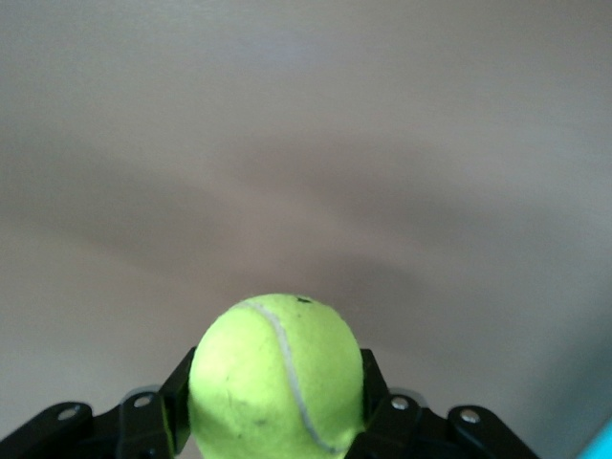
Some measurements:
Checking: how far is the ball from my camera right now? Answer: Maybe 111 millimeters.
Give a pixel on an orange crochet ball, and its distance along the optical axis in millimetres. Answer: This photo doesn't show any orange crochet ball.
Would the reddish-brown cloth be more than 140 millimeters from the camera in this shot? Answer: I don't see the reddish-brown cloth anywhere in the frame.
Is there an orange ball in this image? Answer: No
